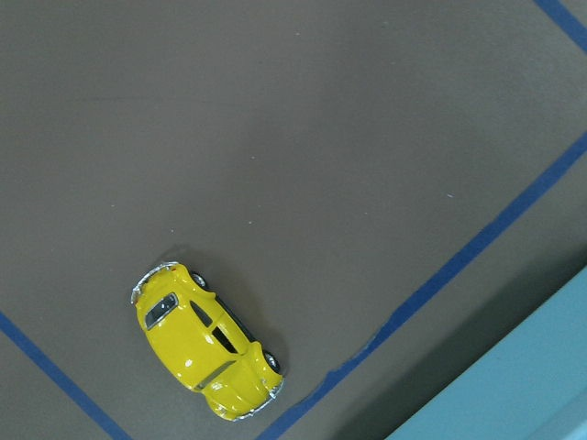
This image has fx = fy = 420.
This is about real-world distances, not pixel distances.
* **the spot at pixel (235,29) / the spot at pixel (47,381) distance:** 10.8 inches
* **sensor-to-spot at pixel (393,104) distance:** 10.5 inches
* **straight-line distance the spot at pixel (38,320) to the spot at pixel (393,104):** 11.2 inches
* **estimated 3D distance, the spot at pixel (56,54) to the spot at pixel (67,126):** 1.9 inches
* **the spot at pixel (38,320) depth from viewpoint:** 11.7 inches
